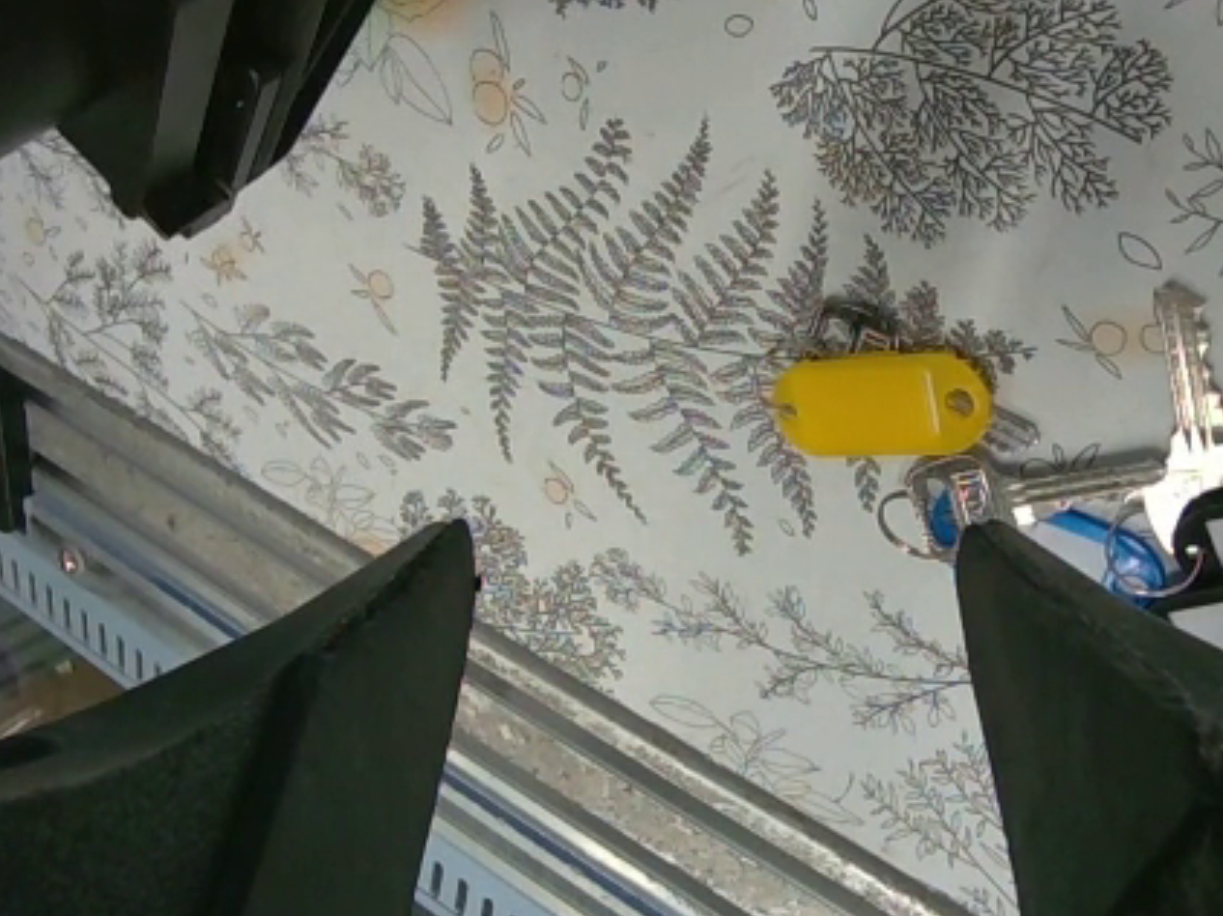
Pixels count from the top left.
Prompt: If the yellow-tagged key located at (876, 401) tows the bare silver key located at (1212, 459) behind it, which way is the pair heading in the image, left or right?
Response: left

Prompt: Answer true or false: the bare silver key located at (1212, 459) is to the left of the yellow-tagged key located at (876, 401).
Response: false

